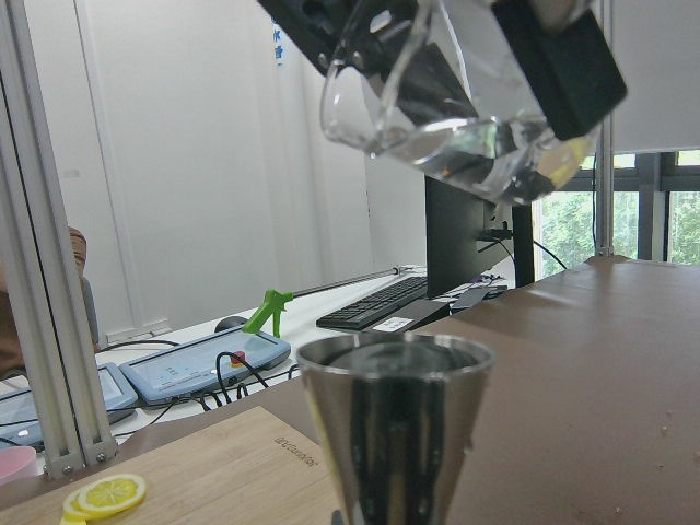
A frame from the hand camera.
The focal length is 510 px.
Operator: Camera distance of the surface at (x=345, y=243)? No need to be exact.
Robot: 260 cm
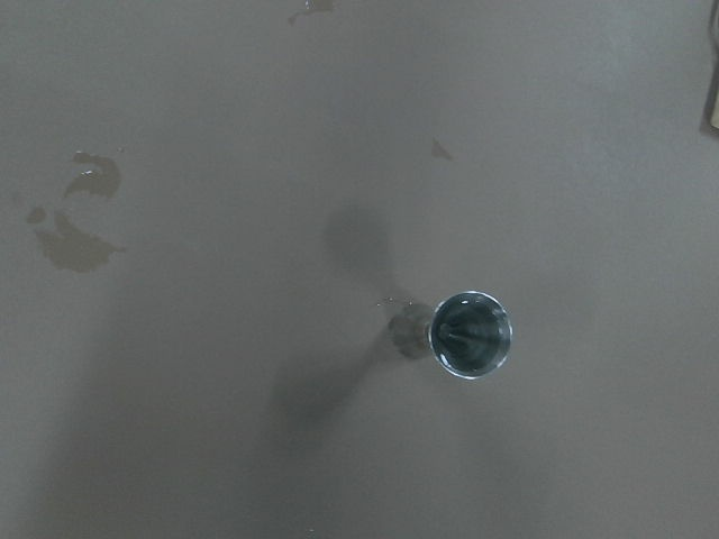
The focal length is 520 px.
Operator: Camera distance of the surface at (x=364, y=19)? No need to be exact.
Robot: 42 cm
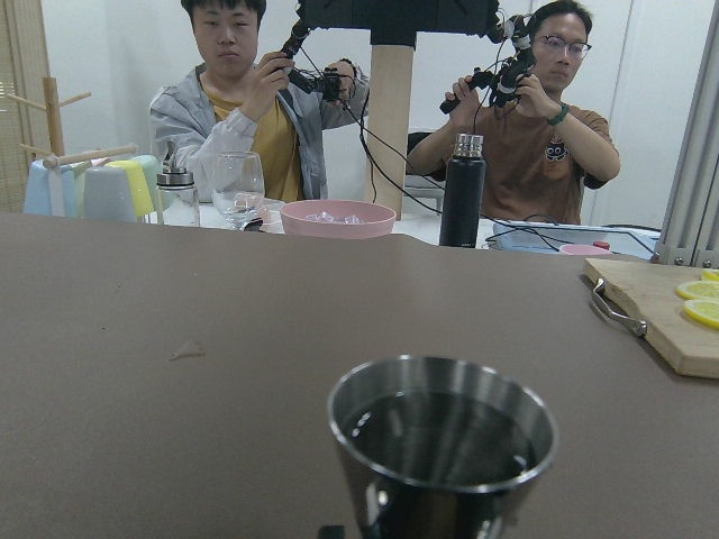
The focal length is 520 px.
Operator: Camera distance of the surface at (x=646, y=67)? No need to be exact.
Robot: 232 cm
